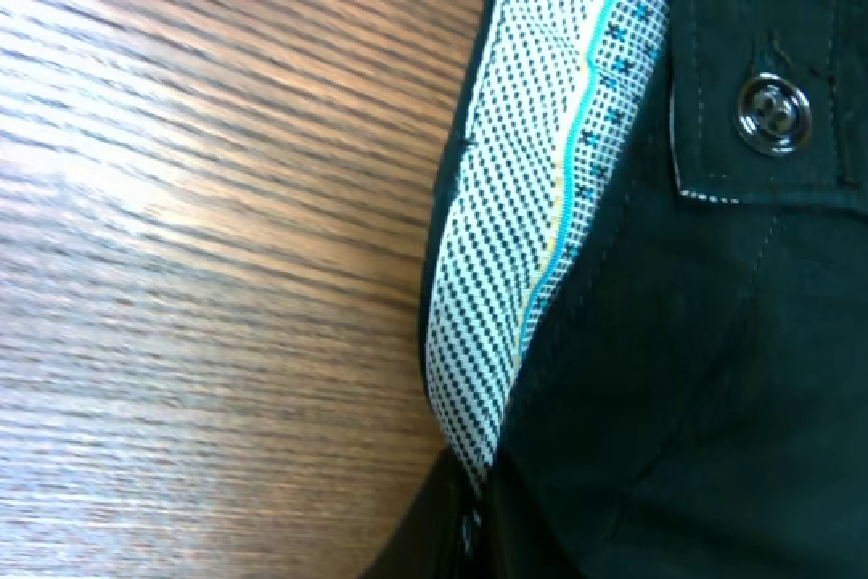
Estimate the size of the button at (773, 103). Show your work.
Real size ≈ 1.6 cm
Opposite edges: (773, 74), (773, 155)
Size in the image = 155 - 74 = 81 px
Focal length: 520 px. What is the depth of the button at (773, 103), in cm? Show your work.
Distance = focal length × real size / size in the image = 520 × 1.6 / 81 = 10.3 cm
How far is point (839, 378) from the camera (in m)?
0.122
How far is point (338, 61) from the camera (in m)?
0.087
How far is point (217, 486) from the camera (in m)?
0.092
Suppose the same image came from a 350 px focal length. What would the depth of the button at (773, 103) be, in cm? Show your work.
Distance = focal length × real size / size in the image = 350 × 1.6 / 81 = 6.9 cm
